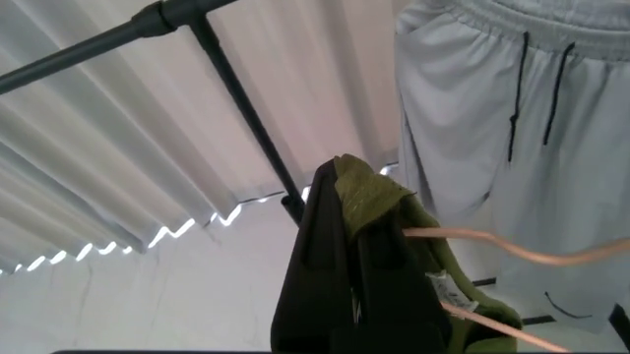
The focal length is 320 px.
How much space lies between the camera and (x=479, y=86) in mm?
494

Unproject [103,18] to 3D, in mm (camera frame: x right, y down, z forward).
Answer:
(-623, -479, 934)

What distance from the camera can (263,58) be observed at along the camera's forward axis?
1.130 meters

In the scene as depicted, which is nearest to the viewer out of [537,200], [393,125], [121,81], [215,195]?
[537,200]

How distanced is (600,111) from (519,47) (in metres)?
0.122

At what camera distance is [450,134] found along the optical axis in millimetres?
610

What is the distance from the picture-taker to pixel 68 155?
134.0 cm

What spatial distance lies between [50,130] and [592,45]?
5.235 ft

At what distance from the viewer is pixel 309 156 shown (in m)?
1.533

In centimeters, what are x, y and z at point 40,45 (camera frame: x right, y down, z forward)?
(-85.7, -41.9, 98.7)

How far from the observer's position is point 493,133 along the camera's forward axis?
52.9cm

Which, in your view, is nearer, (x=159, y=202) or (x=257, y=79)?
(x=257, y=79)

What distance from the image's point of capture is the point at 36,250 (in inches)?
72.67

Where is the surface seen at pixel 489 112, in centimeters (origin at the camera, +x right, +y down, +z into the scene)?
(28.3, -10.7, 50.8)

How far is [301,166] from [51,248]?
1.585 metres

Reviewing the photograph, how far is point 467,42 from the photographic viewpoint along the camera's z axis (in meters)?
0.472

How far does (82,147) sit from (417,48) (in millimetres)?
1377

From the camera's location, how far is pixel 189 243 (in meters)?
1.658

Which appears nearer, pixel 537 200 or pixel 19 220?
pixel 537 200

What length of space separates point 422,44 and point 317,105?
0.785m

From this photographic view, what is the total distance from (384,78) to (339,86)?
178 mm

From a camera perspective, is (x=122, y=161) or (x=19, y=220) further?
(x=19, y=220)

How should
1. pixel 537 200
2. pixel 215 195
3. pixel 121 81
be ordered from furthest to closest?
pixel 215 195
pixel 121 81
pixel 537 200
